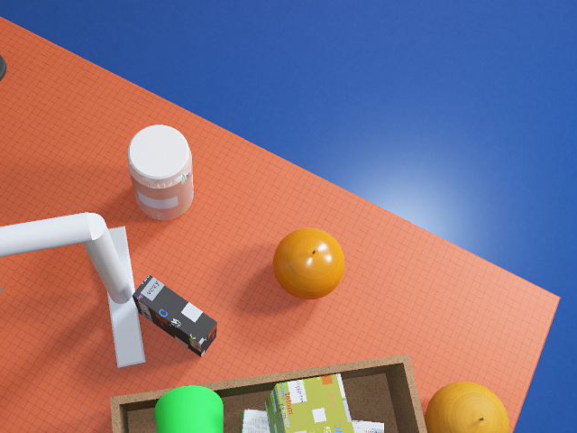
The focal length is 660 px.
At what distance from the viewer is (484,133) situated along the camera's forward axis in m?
1.884

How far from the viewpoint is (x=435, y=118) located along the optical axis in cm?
188.4

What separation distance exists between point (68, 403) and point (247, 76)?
131.9 centimetres

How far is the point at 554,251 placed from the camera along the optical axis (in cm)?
177.4

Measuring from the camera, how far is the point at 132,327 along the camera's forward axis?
72.1cm

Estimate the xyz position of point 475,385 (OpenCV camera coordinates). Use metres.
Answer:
(0.192, 0.174, 0.693)

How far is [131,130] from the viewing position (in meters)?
0.822

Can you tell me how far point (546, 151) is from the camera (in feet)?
6.186

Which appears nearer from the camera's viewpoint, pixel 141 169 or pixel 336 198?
pixel 141 169

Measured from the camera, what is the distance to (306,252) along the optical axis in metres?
0.711

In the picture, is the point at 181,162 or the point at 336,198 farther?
the point at 336,198

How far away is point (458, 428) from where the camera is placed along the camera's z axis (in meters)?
0.663

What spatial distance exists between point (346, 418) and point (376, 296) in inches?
8.30

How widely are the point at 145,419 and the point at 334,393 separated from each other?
0.724 ft

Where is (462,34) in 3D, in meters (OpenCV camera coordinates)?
(0.515, -0.541, 2.004)

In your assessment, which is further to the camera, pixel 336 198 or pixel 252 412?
pixel 336 198

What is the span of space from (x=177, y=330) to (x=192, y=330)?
23 mm
